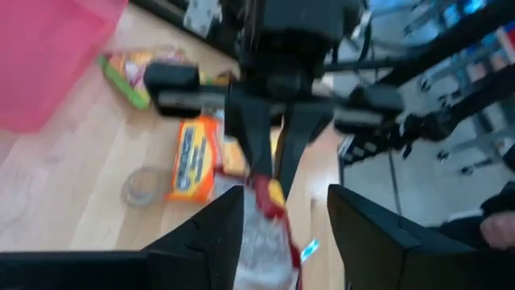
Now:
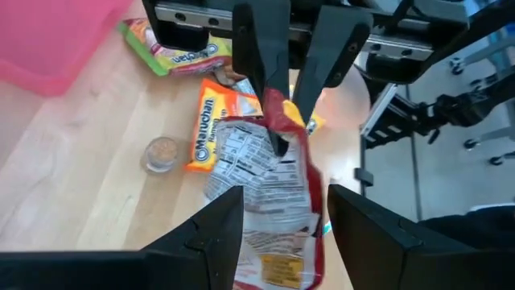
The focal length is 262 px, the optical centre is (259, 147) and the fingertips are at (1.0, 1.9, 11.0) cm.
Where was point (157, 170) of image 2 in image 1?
[138, 202]
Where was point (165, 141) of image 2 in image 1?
[146, 173]
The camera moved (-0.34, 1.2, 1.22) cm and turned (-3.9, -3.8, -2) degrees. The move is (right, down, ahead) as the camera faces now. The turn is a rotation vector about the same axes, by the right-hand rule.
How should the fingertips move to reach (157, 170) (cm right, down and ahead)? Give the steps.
Same point in image 1: (138, 202)
Lens distortion: small
Corrected for the turn = (138, 202) rotated by (3.9, 3.8, 2) degrees = (158, 179)
Parallax in y = 179 - 170 = 9 px, too small to triangulate
Depth by eye: about 32.9 cm
Right of the camera = (x - centre x) * depth / focal length = (157 - 259) * 32.9 / 262 = -12.8 cm
Down from the camera = (y - centre y) * depth / focal length = (170 - 147) * 32.9 / 262 = 2.9 cm
Offset = (right, down, depth) - fingertips = (-12.8, 2.9, 32.9) - (1.0, 1.9, 11.0) = (-13.8, 1.0, 21.9) cm
Between the fingers? no
